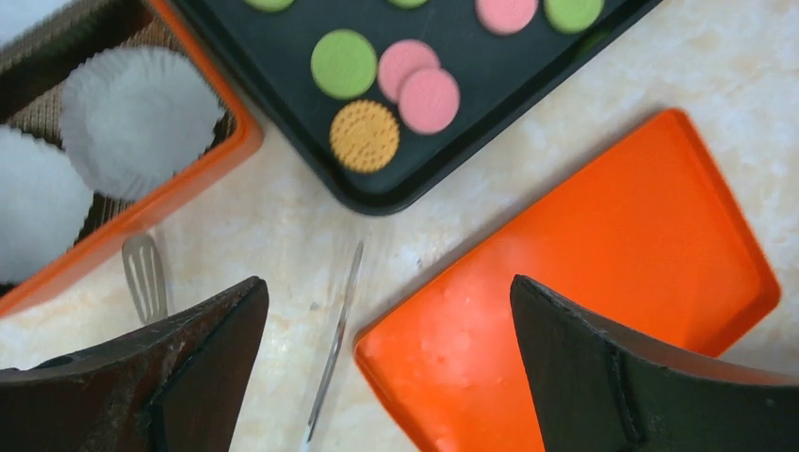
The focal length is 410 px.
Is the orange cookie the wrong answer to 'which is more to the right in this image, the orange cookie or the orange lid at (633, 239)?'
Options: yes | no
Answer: yes
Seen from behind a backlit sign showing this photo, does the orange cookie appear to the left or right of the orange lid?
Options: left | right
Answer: right
